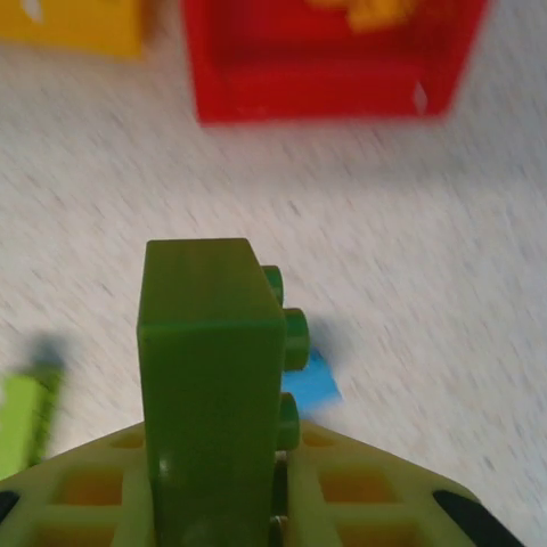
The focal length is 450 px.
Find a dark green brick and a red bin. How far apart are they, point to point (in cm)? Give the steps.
Dark green brick: at (210, 365), depth: about 5.6 cm
Red bin: at (328, 80), depth: about 20.0 cm
Offset in the image plane: about 11.2 cm
Depth offset = 20.0 - 5.6 = 14.4 cm
Total distance = sqrt(offset in the image plane^2 + depth offset^2) = sqrt(11.2^2 + 14.4^2) = 18.2 cm
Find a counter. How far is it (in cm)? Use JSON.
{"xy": [441, 284], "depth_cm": 23.6}
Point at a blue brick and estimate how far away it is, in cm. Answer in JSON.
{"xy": [315, 385], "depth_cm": 21.2}
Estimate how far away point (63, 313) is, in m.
0.256
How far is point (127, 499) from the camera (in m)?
0.062
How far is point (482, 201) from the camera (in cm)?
23.4
